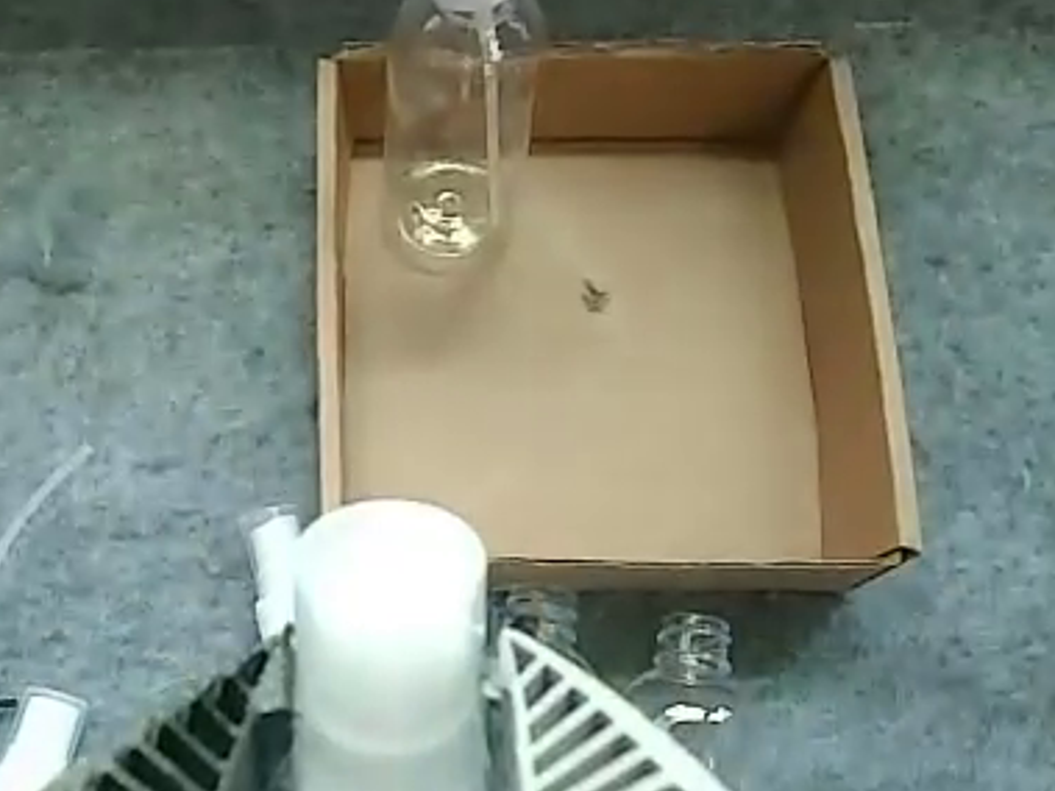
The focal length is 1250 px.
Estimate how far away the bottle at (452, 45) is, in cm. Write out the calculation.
Actual span ≈ 3.8 cm
Endpoints: (391, 41), (541, 52)
Span in the image = √((541 − 391)² + (52 − 41)²) = 150 px
Distance from the camera = focal length × actual span / span in the image = 1250 × 3.8 / 150 = 31.7 cm
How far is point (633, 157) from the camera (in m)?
0.405
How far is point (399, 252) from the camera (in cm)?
39.0
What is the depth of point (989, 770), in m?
0.345
